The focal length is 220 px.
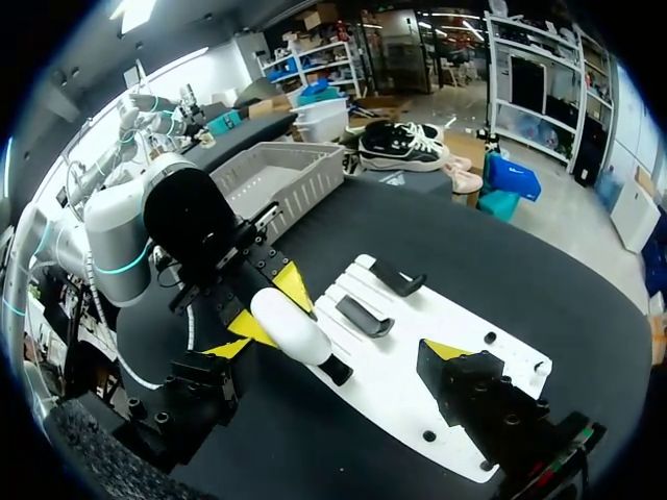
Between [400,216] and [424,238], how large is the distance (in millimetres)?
62

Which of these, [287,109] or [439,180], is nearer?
[439,180]

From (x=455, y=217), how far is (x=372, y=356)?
0.839ft

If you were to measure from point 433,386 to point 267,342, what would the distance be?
0.312ft

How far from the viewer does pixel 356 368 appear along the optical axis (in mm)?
212

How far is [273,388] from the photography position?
0.724ft

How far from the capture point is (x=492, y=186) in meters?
0.954

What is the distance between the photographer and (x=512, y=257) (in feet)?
0.814

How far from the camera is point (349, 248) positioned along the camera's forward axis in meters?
0.329

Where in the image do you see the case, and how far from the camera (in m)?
[290,326], 0.108 m

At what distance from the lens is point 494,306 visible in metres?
0.217

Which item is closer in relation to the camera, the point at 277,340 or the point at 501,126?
the point at 277,340

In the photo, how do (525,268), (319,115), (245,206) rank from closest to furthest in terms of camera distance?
(525,268)
(245,206)
(319,115)

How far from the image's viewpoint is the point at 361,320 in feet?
0.724

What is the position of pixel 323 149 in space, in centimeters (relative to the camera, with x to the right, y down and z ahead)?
(-3.1, -24.1, 42.8)

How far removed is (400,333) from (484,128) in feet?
10.769

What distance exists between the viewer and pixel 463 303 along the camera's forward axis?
233mm

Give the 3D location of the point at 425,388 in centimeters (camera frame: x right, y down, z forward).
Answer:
(8.7, 12.6, 18.1)
